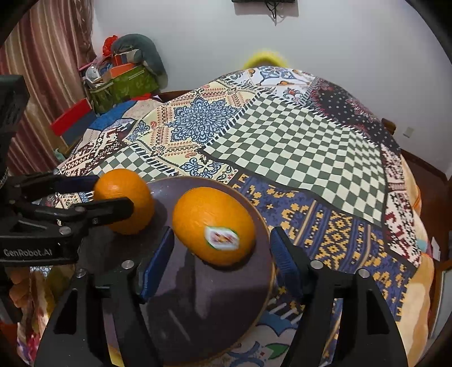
<question>At what distance from the camera does the dark round plate at <203, 308> appear? Use a full sentence.</question>
<answer>The distance between the camera and the dark round plate at <203, 308> comes out to 10.6 cm.</answer>
<question>Quick one: is the small orange at <211, 222> under 9 cm wide?</question>
<answer>yes</answer>
<question>Can you tell how far the small orange at <211, 222> is from the camera? Use a full sentence.</question>
<answer>From where the picture was taken, the small orange at <211, 222> is about 10.5 cm away.</answer>
